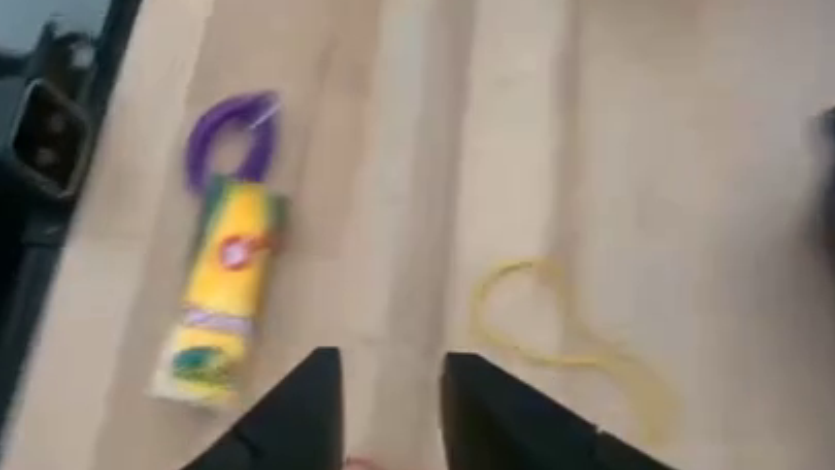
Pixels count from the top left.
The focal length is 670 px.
The purple coil near [225, 122] is on the left or the right of the end effector?
left
Seen from my wrist camera, is the purple coil near [225, 122] above or below my line, and how far?
up by 5mm
how far from the yellow packet near [219, 287] are the gripper tips right now
158mm
gripper pushed 100mm where it points... still short of the purple coil near [225, 122]? (yes/no)
yes
